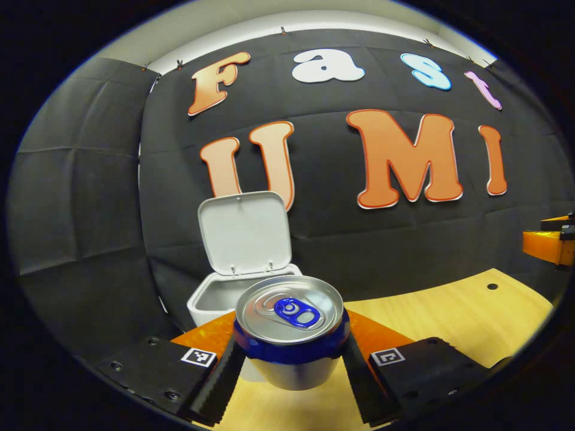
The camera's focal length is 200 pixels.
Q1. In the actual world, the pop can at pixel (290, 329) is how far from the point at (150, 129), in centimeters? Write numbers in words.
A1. Ninety-five centimetres

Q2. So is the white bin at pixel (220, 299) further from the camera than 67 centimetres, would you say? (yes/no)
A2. No

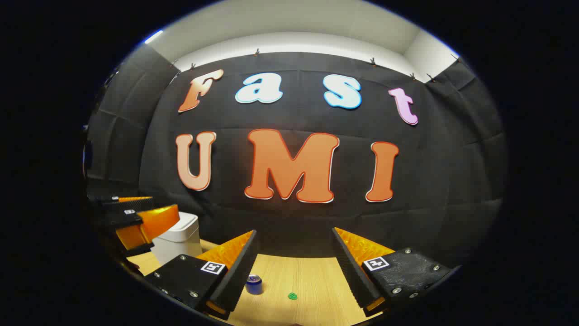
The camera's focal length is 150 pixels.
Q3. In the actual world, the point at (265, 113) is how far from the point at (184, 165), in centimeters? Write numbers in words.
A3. Fifty-one centimetres

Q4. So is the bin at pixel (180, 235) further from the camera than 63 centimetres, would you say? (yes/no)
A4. No

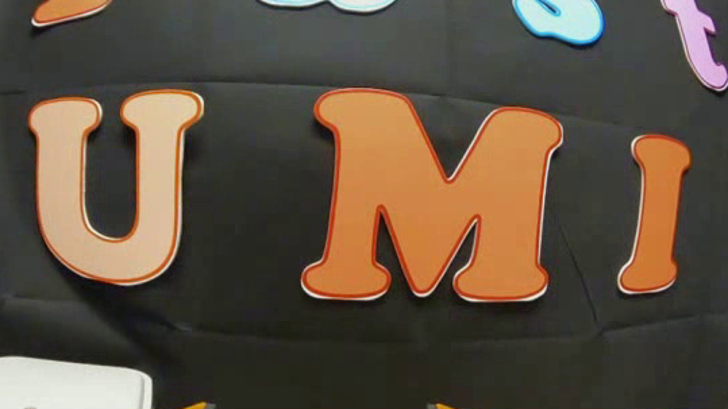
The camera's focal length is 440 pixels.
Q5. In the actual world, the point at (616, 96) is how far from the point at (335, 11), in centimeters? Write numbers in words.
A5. Fifty centimetres

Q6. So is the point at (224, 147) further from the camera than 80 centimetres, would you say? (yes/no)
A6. No

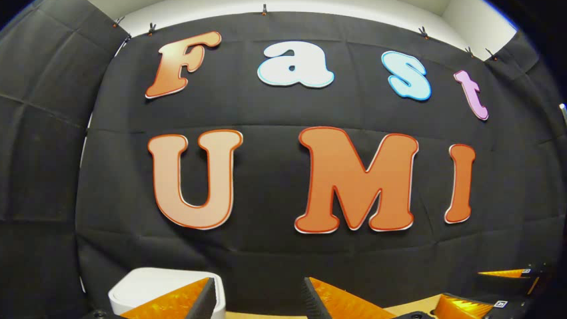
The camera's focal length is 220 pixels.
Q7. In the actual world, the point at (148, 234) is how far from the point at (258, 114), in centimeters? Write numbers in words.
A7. Fifty-eight centimetres

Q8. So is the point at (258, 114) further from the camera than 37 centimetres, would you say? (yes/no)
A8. Yes

